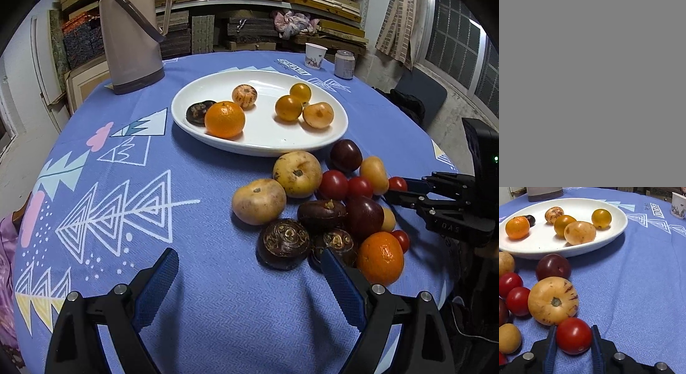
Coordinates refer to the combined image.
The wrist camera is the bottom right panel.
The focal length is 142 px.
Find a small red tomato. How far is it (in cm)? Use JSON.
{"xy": [574, 336], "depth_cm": 10.2}
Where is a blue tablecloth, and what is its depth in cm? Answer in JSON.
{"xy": [656, 293], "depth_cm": 15.0}
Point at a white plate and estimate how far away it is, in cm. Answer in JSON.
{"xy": [612, 235], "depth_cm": 17.0}
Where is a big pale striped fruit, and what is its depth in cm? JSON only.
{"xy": [553, 301], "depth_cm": 12.1}
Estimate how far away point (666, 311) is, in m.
0.13
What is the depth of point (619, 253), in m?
0.20
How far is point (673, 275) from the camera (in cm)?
16.6
